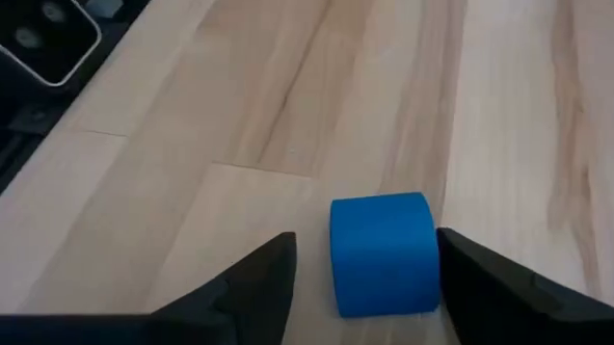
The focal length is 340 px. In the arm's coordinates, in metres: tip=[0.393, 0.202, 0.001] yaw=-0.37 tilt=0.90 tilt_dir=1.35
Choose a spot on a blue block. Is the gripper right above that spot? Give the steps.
Blue block: pixel (381, 251)
Where the gripper would land: (366, 243)
Gap right in the image: about 0.005 m
Gap up in the image: about -0.009 m
Image right, in the arm's axes = (cos(yaw), sin(yaw)) = (cos(-0.37), sin(-0.37)) = (0.932, -0.362)
Image up, in the arm's axes = (-sin(yaw), cos(yaw)) = (0.362, 0.932)
Move = gap right * image right + gap up * image up = 0.005 * (0.932, -0.362) + (-0.009) * (0.362, 0.932) = (0.001, -0.010) m
Goal = tip + move = (0.393, 0.202) + (0.001, -0.010) = (0.394, 0.192) m
Length of the move = sqrt(0.001^2 + (-0.010)^2) = 0.010 m
Lined up (within 0.02 m)? 0.010 < 0.02, so yes
